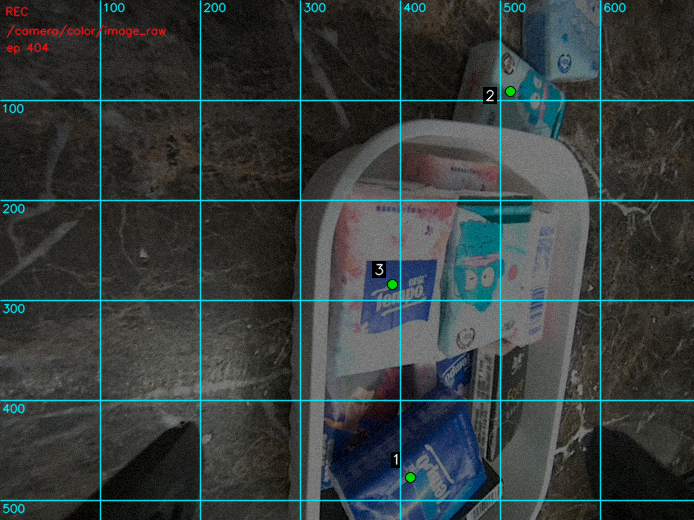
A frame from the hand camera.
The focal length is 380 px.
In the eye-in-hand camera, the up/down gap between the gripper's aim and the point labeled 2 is 57 mm up.
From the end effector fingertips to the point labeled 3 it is 67 mm.
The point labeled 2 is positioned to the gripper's right.
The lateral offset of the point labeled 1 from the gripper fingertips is 3 mm to the right.
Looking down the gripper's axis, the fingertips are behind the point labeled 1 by 51 mm.
